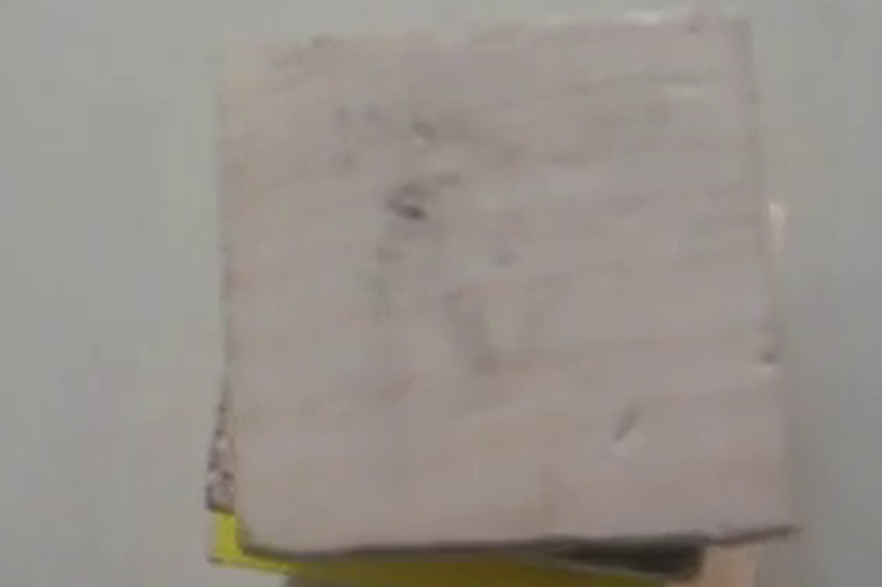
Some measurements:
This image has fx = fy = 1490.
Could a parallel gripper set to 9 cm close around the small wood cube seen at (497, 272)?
yep

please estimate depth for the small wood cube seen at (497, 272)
11.0 cm

